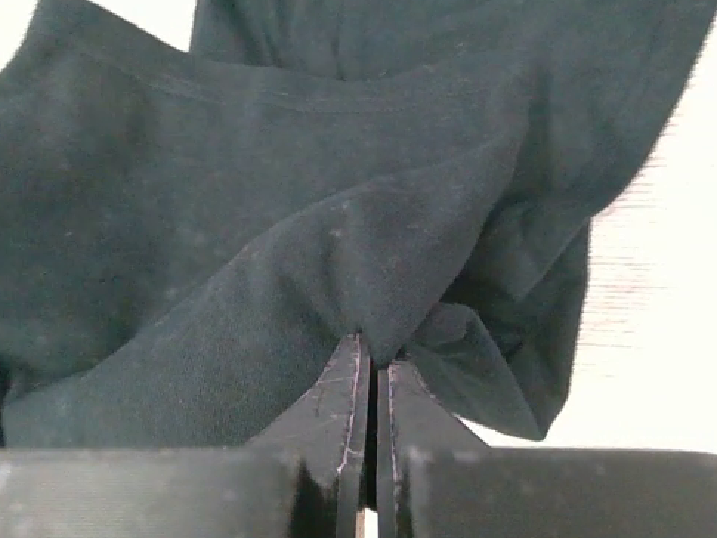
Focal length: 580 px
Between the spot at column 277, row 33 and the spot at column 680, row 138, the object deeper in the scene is the spot at column 277, row 33.
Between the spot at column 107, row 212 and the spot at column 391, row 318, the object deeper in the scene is the spot at column 107, row 212.
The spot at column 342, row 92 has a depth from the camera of 25 centimetres.
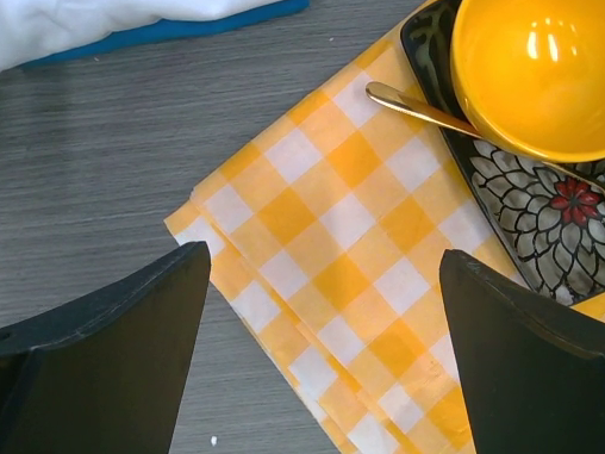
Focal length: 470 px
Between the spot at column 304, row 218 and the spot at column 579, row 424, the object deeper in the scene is the spot at column 304, row 218.
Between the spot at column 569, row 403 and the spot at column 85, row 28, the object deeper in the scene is the spot at column 85, row 28.
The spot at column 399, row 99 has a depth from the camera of 26 centimetres.
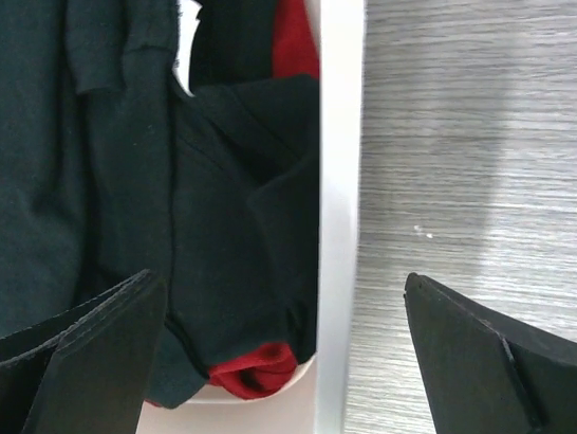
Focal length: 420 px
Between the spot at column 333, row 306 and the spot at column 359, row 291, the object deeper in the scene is the spot at column 359, row 291.
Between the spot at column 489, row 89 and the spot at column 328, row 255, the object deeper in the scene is the spot at column 489, row 89.
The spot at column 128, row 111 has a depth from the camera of 15 centimetres.
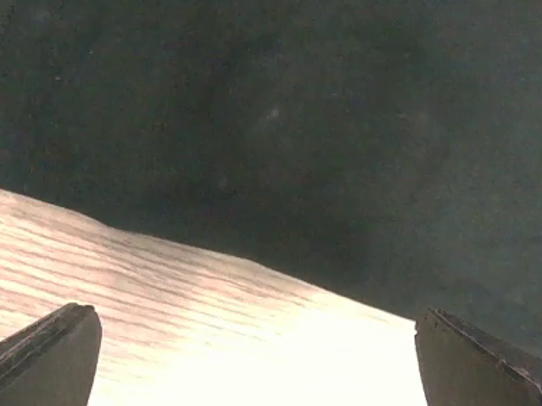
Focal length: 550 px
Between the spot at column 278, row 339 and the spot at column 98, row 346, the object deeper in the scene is the spot at column 278, row 339.
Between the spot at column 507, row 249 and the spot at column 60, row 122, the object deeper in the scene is the spot at column 507, row 249.
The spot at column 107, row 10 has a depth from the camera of 15 centimetres.
